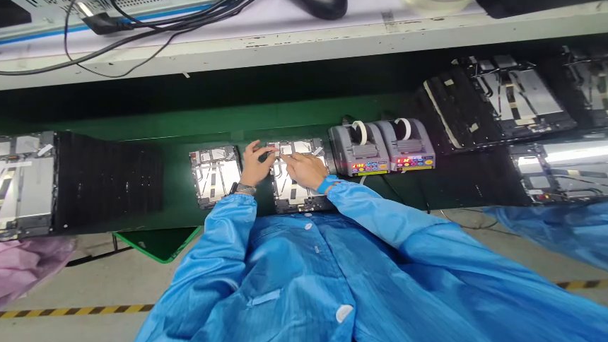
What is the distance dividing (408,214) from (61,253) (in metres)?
1.350

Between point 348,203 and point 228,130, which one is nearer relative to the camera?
point 348,203

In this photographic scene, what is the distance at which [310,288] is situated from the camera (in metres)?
0.269

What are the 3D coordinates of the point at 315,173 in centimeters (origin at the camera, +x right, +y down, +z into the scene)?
(2.2, 0.5, 51.0)

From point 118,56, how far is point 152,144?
441 millimetres

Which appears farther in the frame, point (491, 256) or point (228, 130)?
point (228, 130)

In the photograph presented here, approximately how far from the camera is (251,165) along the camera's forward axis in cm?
53.4

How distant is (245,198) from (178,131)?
46.3 cm

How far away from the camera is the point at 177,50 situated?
0.263 m

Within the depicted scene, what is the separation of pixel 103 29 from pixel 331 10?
317 millimetres

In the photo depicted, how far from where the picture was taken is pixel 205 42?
266mm

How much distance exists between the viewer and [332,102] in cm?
70.1

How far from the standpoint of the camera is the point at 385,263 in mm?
320

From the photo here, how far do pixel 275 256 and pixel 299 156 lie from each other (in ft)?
0.892

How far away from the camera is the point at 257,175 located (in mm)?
529

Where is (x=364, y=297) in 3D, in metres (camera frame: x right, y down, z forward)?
(0.057, 0.163, 0.255)

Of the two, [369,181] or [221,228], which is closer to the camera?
[221,228]

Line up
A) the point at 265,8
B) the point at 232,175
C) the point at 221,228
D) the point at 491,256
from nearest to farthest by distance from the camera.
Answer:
1. the point at 265,8
2. the point at 491,256
3. the point at 221,228
4. the point at 232,175

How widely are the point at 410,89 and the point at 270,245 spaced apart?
0.638 metres

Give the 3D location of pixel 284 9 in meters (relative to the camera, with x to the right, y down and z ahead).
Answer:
(-0.026, -0.304, 0.276)

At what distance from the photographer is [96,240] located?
1.386 m

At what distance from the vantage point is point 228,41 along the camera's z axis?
10.56 inches

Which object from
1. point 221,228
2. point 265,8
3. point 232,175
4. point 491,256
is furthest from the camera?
point 232,175
